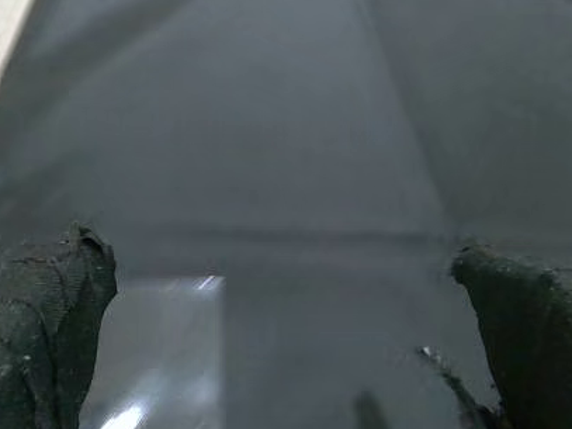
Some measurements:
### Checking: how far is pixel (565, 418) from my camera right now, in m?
Looks like 0.077 m.

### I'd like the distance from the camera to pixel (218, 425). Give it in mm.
Somewhere near 144 mm.

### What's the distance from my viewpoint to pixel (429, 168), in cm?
The camera is 23.6 cm from pixel (429, 168).

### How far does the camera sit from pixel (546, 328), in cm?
Depth: 8.1 cm.

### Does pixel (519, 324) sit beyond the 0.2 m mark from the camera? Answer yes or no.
No

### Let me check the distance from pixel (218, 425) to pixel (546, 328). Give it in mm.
About 90 mm apart.

